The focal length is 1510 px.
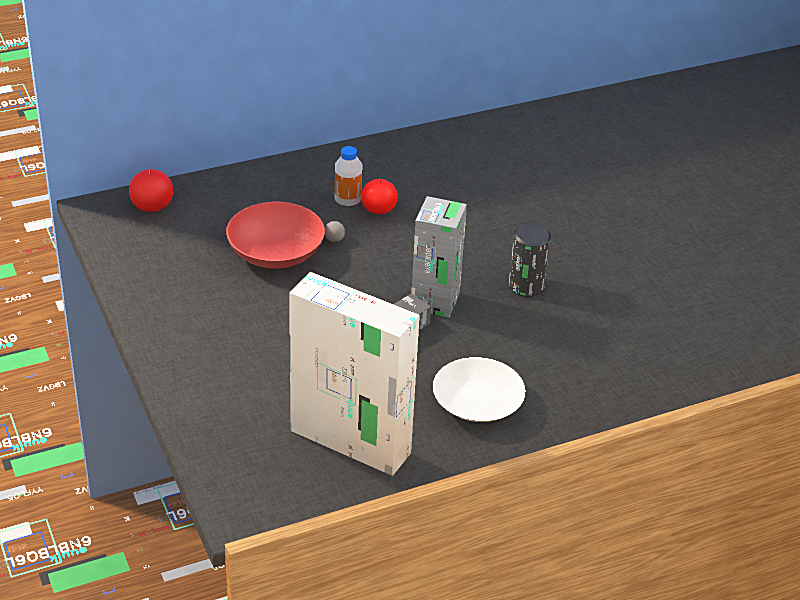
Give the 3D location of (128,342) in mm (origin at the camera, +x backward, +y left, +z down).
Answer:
(-2611, 470, 74)

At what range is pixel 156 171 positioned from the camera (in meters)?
2.88

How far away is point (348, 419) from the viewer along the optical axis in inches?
93.26

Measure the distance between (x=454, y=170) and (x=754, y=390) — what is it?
904 millimetres

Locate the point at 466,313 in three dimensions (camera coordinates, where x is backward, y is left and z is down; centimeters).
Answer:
(-270.7, -11.9, 2.4)

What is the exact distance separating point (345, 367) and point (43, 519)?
4.493 ft

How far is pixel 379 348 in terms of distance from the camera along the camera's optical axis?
7.350 feet

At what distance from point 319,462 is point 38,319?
1.73m

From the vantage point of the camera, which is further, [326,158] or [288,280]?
[326,158]

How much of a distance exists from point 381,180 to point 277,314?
383 mm

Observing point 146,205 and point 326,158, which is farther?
point 326,158

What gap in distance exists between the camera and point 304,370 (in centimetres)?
235.7

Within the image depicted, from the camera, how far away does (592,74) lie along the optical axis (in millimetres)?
3289

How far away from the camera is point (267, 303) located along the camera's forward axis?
2706 millimetres

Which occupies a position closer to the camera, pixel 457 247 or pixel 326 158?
pixel 457 247

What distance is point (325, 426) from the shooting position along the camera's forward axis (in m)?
2.41

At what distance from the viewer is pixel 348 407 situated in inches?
92.62
